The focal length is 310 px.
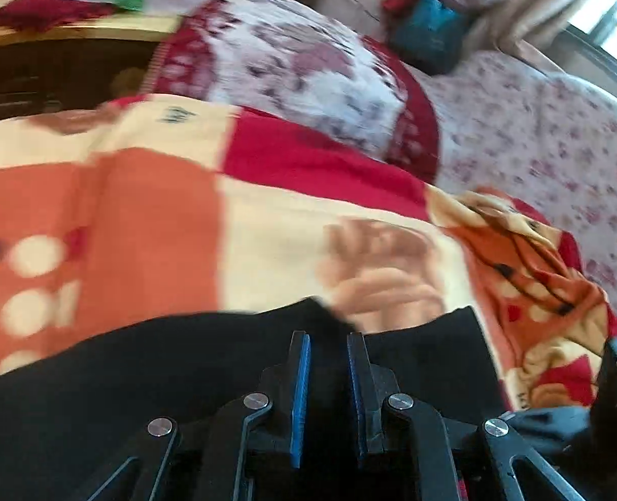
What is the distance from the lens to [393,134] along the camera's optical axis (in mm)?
488

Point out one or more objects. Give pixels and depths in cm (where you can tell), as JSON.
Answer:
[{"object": "wooden ledge", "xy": [27, 39]}, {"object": "flowered sheet", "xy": [584, 165], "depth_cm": 43.2}, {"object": "black pants", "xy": [127, 384], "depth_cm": 11.0}]

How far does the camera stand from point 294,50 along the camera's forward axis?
40.3 centimetres

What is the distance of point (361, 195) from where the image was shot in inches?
14.11

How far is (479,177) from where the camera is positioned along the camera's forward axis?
56.6 centimetres

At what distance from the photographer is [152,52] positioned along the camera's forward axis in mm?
454

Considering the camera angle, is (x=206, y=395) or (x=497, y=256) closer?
(x=206, y=395)

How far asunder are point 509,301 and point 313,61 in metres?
0.47

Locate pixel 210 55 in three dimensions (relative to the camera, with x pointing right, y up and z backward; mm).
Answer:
(-138, 270, -355)

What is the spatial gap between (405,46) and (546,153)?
0.68 meters

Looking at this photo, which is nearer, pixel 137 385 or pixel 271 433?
pixel 271 433

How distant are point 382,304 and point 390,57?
2.049 ft

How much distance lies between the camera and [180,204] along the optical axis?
8.10 inches

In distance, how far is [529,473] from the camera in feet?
0.15

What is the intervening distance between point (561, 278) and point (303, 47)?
0.53m

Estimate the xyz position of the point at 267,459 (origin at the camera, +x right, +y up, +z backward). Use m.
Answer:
(-0.011, -0.051, -0.064)

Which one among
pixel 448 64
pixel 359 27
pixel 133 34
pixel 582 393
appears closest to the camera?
pixel 582 393

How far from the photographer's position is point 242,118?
0.29 metres
